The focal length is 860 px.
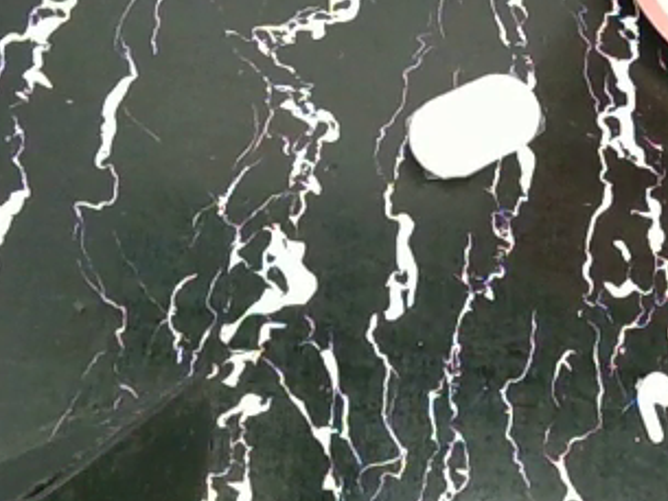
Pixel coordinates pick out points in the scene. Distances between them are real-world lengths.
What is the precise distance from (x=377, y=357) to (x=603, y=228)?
0.131m

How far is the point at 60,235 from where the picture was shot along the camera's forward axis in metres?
0.399

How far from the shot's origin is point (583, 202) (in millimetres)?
417

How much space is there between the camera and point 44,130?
0.415 metres

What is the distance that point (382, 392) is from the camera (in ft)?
1.254

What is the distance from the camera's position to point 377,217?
409 mm

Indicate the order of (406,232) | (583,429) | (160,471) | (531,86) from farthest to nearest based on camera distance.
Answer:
1. (531,86)
2. (406,232)
3. (583,429)
4. (160,471)

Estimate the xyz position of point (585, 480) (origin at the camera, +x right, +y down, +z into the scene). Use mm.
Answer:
(114, 105, 372)

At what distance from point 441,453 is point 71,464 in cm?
28.9

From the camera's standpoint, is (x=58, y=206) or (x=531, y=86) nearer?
(x=58, y=206)

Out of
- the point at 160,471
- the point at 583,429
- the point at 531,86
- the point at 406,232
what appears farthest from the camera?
the point at 531,86

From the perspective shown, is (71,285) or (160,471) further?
(71,285)

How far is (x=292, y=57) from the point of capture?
0.435 meters

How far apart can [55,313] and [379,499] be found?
16.1 cm

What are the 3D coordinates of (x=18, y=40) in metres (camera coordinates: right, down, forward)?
(-0.145, -0.098, 0.429)

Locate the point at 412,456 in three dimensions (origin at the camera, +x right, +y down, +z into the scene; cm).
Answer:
(3.5, 9.1, 37.4)

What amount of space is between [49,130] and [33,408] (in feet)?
0.418

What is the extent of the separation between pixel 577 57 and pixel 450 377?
18.7 cm

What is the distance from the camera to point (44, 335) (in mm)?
385

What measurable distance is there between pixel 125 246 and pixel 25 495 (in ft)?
1.028

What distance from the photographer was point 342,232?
40.6cm

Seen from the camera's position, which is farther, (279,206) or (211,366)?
(279,206)

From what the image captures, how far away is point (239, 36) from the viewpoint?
0.437 metres
